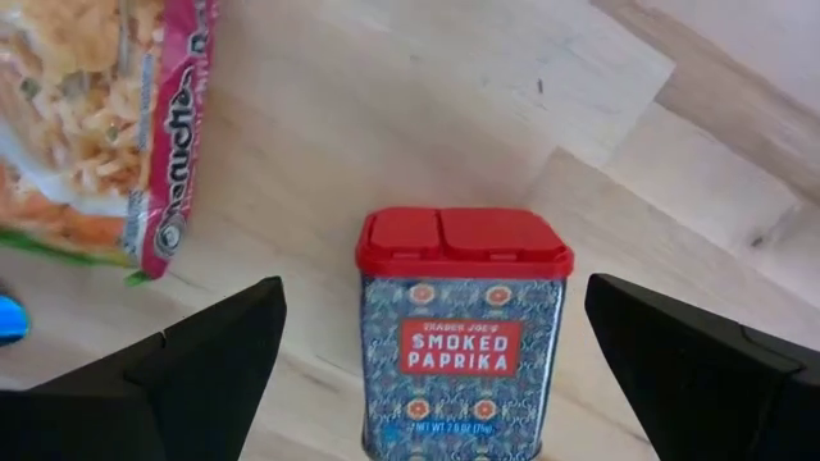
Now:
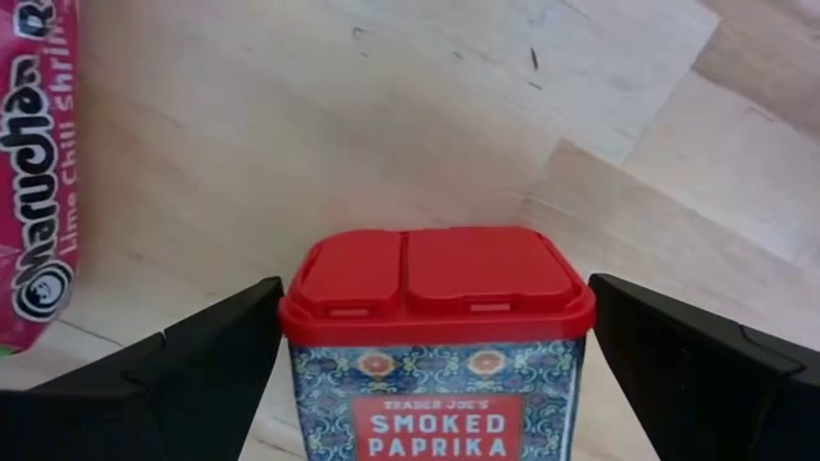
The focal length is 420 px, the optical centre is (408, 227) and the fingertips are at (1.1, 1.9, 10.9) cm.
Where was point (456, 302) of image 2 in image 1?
[479, 252]
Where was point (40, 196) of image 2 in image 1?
[181, 165]
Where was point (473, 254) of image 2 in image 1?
[490, 224]
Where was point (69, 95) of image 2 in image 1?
[204, 93]
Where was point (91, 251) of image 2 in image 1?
[195, 212]
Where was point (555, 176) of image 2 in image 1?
[552, 174]
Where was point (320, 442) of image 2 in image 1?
[375, 352]
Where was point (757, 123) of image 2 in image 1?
[703, 144]
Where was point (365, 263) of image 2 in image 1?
[412, 226]
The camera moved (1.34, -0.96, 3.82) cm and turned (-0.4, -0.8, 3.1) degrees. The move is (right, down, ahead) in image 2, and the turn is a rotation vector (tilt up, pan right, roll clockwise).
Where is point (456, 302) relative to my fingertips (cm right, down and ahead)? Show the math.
Match in image 1: (479, 252)
Lens distortion: small
Corrected for the turn = (479, 252) rotated by (0.4, 0.8, -3.1) degrees = (486, 245)
Disparity in y = 245 - 302 = -57 px
Pixels from centre = 245 - 227 = 18 px
Depth = (focal length * move down - pixels from centre * move ahead) / disparity = (420 * (-0.96) - 18 * 3.82) / (-57) = (-403.2 - 68.76) / (-57) = -471.96 / (-57) = 8.3 cm
Right of the camera = (x - centre x) * depth / focal length = (456 - 408) * 8.3 / 420 = 0.9 cm
Down from the camera = (y - centre y) * depth / focal length = (302 - 227) * 8.3 / 420 = 1.5 cm
Offset = (right, down, depth) - fingertips = (0.9, 1.5, 8.3) - (1.1, 1.9, 10.9) = (-0.2, -0.4, -2.6) cm
If I closed now, would that point be between the fingertips? maybe
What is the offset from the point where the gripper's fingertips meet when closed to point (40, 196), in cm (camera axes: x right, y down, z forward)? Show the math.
Match in image 1: (181, 165)
Lens distortion: small
Corrected for the turn = (181, 165) rotated by (0.4, 0.8, -3.1) degrees = (185, 175)
Disparity in x = 185 - 40 = 145 px
Pixels from centre = 185 - 408 = -223 px
Depth = (focal length * move right - pixels from centre * move ahead) / disparity = (420 * 1.34 - (-223) * 3.82) / 145 = (562.8 - (-851.86)) / 145 = 1414.66 / 145 = 9.8 cm
Right of the camera = (x - centre x) * depth / focal length = (40 - 408) * 9.8 / 420 = -8.6 cm
Down from the camera = (y - centre y) * depth / focal length = (196 - 227) * 9.8 / 420 = -0.7 cm
Offset = (right, down, depth) - fingertips = (-8.6, -0.7, 9.8) - (1.1, 1.9, 10.9) = (-9.7, -2.6, -1.1) cm
If I closed now, would that point be between the fingertips? no
